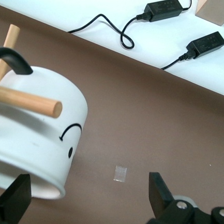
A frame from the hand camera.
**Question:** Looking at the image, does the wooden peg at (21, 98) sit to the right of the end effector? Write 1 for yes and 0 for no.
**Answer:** 0

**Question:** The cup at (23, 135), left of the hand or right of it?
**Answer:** Should be left.

